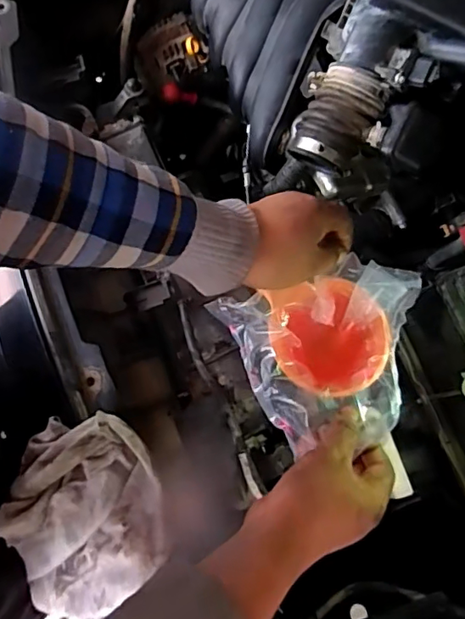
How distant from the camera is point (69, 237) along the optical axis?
1.040ft

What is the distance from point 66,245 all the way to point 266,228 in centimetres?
14.9

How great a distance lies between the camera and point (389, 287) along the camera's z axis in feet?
1.59

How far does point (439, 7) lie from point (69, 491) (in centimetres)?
58.0

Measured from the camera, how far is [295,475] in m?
0.41

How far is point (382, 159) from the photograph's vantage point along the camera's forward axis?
66.3 cm

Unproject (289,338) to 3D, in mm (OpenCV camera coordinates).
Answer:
(54, 24, 497)

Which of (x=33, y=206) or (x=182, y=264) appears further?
(x=182, y=264)

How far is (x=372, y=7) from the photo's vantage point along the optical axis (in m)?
0.51

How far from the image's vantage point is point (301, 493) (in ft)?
1.31

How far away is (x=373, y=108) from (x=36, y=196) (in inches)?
14.84

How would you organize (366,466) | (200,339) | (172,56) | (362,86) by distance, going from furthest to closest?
(172,56) → (200,339) → (362,86) → (366,466)

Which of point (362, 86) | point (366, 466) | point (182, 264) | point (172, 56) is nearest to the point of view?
point (182, 264)

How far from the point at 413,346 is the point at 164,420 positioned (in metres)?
0.33

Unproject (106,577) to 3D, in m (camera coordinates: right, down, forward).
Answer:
(-0.111, 0.230, 0.502)

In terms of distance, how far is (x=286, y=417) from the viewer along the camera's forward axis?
1.599 ft

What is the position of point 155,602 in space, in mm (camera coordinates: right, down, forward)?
(-49, 182, 364)

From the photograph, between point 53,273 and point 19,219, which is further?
point 53,273

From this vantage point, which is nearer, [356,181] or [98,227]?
[98,227]

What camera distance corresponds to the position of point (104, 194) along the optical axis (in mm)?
314

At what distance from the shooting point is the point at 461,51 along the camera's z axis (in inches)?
19.88

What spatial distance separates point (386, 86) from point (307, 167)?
0.14 metres

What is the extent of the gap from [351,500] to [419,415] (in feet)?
1.11
